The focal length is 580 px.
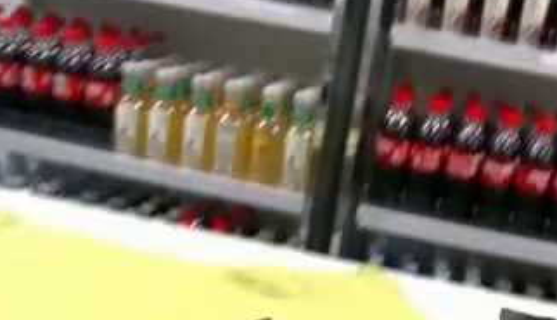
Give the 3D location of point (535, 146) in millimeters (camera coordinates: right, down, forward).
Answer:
(406, -23, 859)

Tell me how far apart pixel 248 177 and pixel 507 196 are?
431 mm

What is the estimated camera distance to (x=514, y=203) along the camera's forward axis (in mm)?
885

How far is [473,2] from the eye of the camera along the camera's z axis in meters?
0.942

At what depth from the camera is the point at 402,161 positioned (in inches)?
36.06

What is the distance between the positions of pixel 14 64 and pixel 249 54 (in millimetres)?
409

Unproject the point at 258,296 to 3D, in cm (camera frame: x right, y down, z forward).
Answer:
(-1.4, 10.4, 43.7)

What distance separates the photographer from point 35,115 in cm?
109.9

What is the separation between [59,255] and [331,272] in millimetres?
213

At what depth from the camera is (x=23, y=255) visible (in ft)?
1.544

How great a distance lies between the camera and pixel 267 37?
3.864 feet

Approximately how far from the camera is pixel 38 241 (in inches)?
19.43

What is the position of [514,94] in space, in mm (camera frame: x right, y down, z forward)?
(453, -128, 1054)

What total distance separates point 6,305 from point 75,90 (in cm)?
70.9

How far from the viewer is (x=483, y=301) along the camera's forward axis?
45.2cm

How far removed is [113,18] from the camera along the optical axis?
1.217 meters
